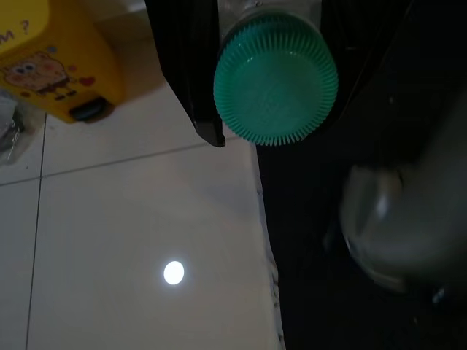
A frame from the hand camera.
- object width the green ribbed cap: 3.0 cm
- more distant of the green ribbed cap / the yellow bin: the yellow bin
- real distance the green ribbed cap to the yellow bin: 55.0 cm
